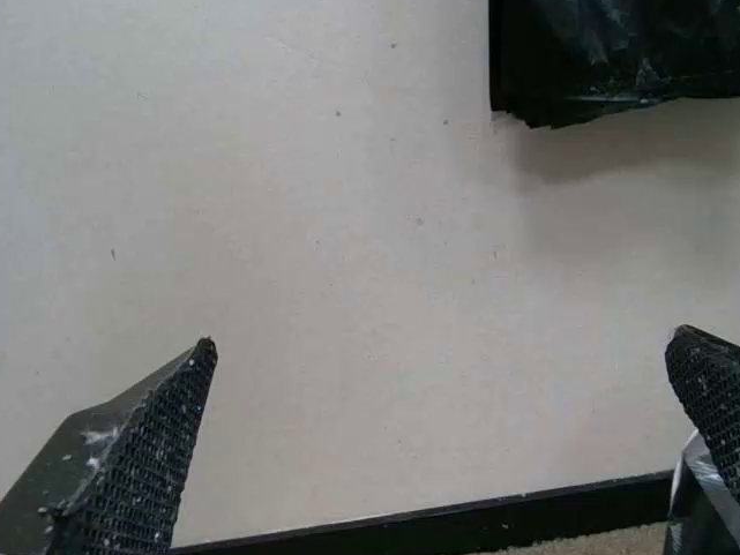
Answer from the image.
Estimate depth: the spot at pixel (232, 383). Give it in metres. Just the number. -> 0.647
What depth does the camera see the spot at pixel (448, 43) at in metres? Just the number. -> 0.547
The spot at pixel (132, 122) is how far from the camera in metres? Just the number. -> 0.580
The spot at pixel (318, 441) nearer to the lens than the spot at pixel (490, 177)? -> Nope.
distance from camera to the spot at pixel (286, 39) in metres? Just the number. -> 0.554
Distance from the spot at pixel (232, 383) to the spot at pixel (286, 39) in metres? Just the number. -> 0.290
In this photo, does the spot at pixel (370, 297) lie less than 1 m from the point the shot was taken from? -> Yep.
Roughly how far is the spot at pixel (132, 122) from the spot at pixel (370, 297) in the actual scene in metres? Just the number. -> 0.276
